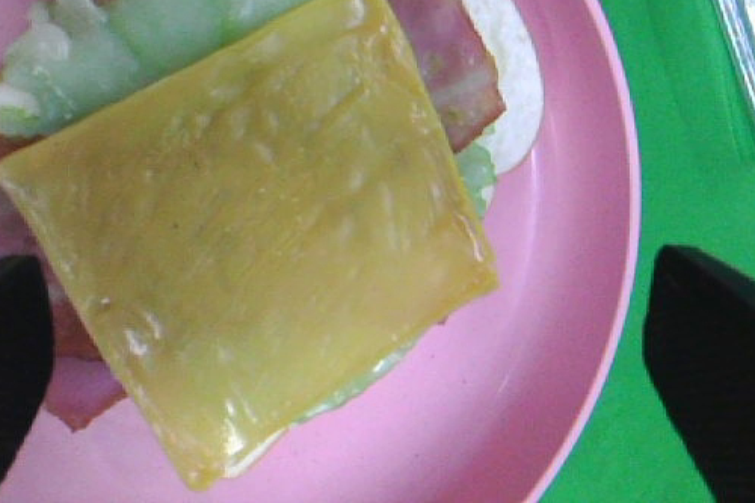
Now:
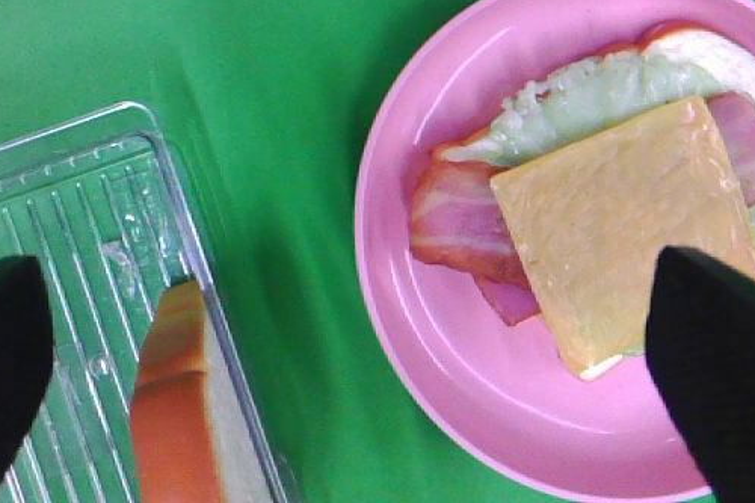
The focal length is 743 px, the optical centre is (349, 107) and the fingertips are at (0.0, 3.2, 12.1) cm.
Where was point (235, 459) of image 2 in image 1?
out of view
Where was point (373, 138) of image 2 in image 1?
out of view
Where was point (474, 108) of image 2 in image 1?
out of view
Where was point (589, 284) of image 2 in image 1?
[213, 328]
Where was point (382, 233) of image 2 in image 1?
out of view
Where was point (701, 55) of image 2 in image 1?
out of view
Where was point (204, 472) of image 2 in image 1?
out of view
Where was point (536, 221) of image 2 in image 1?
[103, 231]
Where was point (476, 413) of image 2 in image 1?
out of view
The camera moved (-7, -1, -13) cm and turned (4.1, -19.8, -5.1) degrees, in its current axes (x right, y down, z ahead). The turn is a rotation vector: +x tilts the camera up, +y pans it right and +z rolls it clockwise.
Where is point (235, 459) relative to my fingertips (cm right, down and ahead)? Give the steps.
Match in image 1: out of view, so can't triangulate
Estimated depth ~ 22.3 cm
Right of the camera = (x - centre x) * depth / focal length = (235 - 349) * 22.3 / 743 = -3.4 cm
Down from the camera = (y - centre y) * depth / focal length = (459 - 107) * 22.3 / 743 = 10.6 cm
From the fingertips = (right, down, depth) - fingertips = (-3.4, 10.6, 22.3) - (0.0, 3.2, 12.1) = (-3.4, 7.4, 10.2) cm
Between the fingers? no
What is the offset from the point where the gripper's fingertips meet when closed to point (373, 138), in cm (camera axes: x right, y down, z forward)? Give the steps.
Match in image 1: out of view, so can't triangulate
Estimated depth ~ 29.1 cm
Right of the camera = (x - centre x) * depth / focal length = (373 - 349) * 29.1 / 743 = 0.9 cm
Down from the camera = (y - centre y) * depth / focal length = (138 - 107) * 29.1 / 743 = 1.2 cm
From the fingertips = (right, down, depth) - fingertips = (0.9, 1.2, 29.1) - (0.0, 3.2, 12.1) = (0.9, -2.0, 17.0) cm
Between the fingers? no
